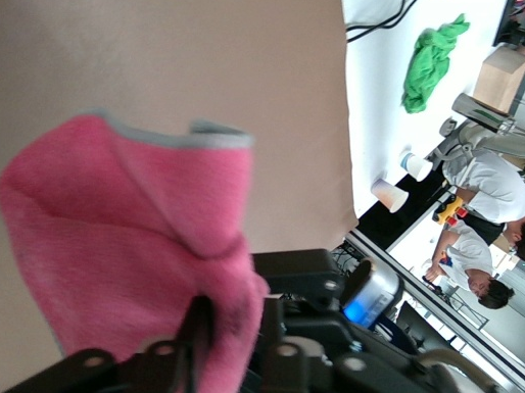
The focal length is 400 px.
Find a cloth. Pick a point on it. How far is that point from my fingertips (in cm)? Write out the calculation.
Where the fingertips would meet: at (236, 335), depth ≈ 16.4 cm
Cloth: at (123, 216), depth ≈ 15.5 cm
Forward = object depth − fingertip depth = 15.5 − 16.4 = -0.9 cm
Right of the fingertips ≈ -4.4 cm
Down from the fingertips ≈ -5.0 cm
Total distance = √(forward² + right² + down²) = √((-0.9)² + (-4.4)² + (-5.0)²) = 6.7 cm
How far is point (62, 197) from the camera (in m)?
0.157
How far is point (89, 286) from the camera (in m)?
0.156
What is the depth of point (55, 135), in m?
0.159
